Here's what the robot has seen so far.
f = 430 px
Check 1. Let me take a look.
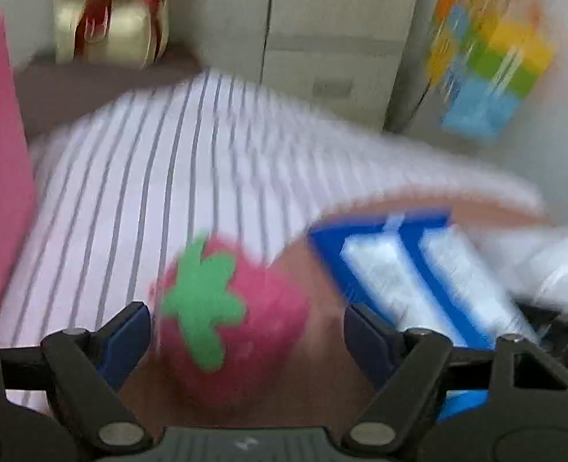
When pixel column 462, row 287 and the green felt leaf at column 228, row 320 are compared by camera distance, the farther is pixel column 462, row 287.
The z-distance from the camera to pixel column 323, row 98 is 1009 millimeters.
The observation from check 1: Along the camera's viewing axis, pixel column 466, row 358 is 93 millimeters out.
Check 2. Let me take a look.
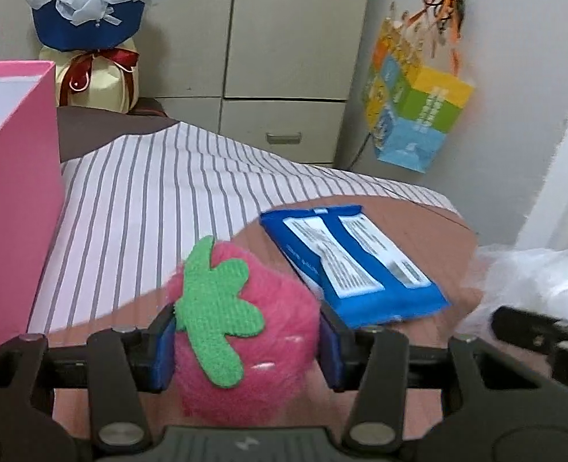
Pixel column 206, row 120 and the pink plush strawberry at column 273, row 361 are 968 millimeters apart.
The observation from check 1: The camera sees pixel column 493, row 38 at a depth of 497 millimeters.
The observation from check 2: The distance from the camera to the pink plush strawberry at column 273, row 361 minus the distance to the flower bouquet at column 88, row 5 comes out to -401 millimeters.
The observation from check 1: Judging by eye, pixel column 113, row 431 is 60 millimeters from the camera.
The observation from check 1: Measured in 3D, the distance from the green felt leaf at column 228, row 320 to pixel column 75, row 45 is 595 millimeters.
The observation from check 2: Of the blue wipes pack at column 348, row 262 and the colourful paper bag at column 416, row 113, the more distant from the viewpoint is the colourful paper bag.
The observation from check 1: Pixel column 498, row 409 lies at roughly 65 millimeters from the camera.
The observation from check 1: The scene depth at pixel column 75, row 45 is 553 millimeters.
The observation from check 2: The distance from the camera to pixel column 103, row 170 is 335 millimeters.
